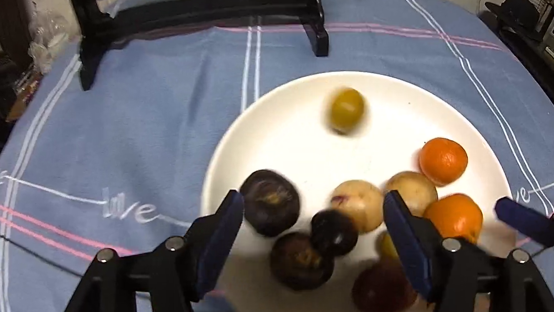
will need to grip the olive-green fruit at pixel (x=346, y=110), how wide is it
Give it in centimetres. 3.1 cm
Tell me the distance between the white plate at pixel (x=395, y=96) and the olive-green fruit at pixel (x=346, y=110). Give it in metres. 0.071 m
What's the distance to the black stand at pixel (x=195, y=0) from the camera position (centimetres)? 29.3 cm
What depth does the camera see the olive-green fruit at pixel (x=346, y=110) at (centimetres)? 20.9 cm
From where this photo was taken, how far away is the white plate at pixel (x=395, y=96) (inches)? 9.8 in
